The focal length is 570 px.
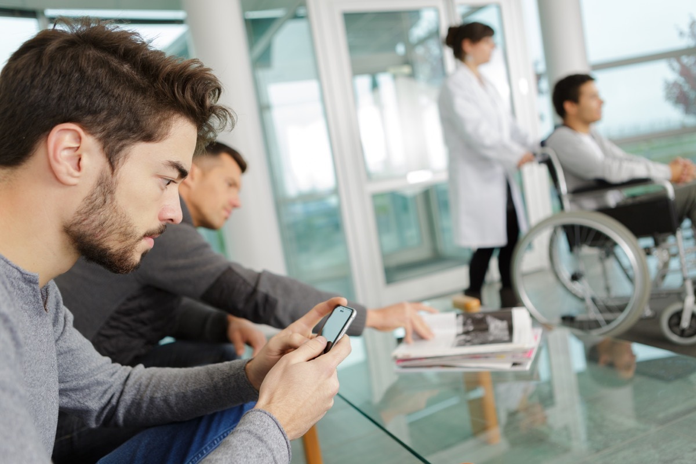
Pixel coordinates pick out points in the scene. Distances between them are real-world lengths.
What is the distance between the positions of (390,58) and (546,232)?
165 cm

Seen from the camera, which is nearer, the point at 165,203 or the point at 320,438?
the point at 165,203

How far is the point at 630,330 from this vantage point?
2.37 meters

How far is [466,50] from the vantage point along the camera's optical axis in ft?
9.12

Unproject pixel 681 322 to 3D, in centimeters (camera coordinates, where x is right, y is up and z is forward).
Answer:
(121, -33, 206)

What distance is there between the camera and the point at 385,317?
1257 mm

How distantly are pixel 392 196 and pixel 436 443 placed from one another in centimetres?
264

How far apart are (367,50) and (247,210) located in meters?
1.27

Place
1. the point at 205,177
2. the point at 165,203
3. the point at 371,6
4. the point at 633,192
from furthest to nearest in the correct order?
the point at 633,192
the point at 371,6
the point at 205,177
the point at 165,203

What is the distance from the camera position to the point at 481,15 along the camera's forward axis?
389cm

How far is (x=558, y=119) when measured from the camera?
4375 millimetres

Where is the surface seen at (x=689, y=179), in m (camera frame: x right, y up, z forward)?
(1.42, 0.22, 2.35)

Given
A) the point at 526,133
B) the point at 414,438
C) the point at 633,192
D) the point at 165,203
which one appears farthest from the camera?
the point at 633,192

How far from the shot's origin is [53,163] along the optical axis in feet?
2.11

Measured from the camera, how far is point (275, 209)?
3453 millimetres

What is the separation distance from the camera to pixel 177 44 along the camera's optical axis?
128 inches

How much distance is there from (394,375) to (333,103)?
2302 millimetres

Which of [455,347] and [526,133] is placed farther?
[526,133]

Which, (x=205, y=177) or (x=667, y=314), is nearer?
(x=205, y=177)

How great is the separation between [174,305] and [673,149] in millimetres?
4779

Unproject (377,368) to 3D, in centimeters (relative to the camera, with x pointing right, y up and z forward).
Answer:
(7, -33, 137)

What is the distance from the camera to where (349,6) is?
336 cm

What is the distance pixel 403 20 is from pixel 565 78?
1206mm
